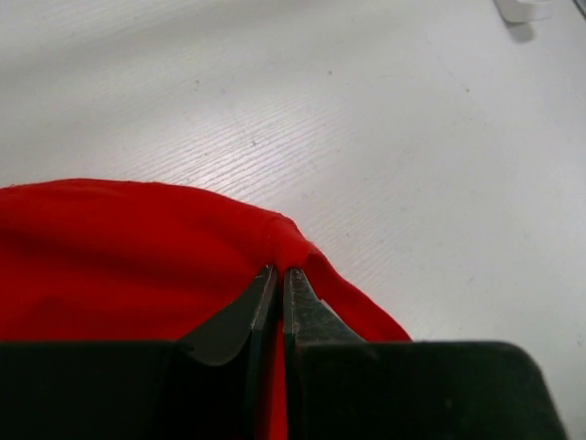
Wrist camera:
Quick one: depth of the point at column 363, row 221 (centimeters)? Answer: It's 28.8 centimeters away.
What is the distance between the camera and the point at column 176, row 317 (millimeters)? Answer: It's 214 millimeters away.
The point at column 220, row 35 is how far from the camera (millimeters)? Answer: 292 millimeters or so.
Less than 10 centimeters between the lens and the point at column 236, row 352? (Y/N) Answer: Y
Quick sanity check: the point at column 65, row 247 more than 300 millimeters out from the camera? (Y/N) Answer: N
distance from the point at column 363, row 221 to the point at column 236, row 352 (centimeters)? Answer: Straight line: 22.9 centimeters.
